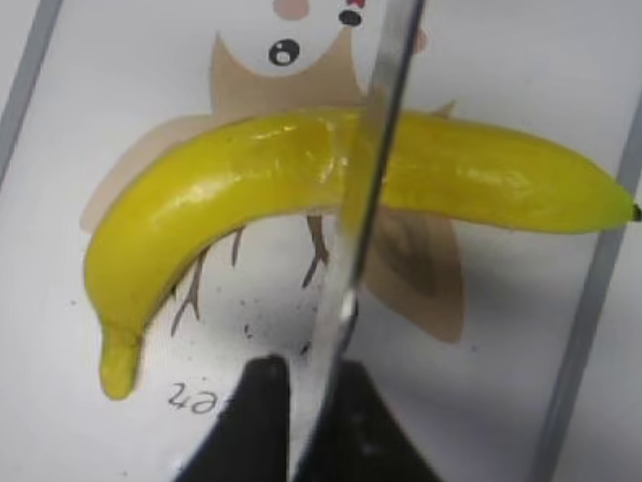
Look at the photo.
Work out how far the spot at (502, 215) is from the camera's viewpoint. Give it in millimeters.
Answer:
253
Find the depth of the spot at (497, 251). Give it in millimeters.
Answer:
282
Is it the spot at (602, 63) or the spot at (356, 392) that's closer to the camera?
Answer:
spot at (356, 392)
